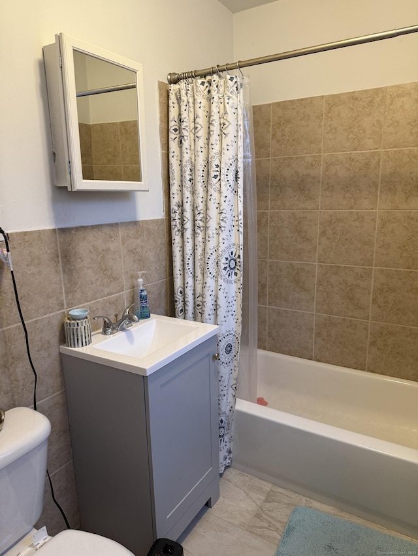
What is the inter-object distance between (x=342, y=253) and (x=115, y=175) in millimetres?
1453

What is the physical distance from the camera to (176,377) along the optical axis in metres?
1.46

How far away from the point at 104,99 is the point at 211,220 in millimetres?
696

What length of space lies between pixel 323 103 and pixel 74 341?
6.29 feet

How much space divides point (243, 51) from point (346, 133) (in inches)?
36.0

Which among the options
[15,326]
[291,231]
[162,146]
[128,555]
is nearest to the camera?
[128,555]

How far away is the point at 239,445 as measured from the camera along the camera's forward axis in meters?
2.03

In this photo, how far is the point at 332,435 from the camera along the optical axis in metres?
1.74

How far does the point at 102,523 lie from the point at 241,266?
4.22 feet

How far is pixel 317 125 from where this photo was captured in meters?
2.28

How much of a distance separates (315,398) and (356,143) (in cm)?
161

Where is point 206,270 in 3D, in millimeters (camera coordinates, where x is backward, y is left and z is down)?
(-1890, 15, -36)

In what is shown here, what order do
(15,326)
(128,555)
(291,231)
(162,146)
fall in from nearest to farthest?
(128,555), (15,326), (162,146), (291,231)

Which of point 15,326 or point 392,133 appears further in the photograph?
point 392,133

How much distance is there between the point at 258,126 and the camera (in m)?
2.48

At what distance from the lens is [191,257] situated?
1.96 meters

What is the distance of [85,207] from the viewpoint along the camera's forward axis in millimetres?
1549

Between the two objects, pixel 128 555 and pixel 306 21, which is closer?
pixel 128 555

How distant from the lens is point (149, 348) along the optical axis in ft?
5.63

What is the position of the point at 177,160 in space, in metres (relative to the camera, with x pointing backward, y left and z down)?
(-1.95, 0.16, -0.61)

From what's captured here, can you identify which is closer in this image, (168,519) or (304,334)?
(168,519)

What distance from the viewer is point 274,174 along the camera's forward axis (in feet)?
8.08

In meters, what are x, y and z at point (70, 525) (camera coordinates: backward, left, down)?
(-1.61, 0.59, 1.06)
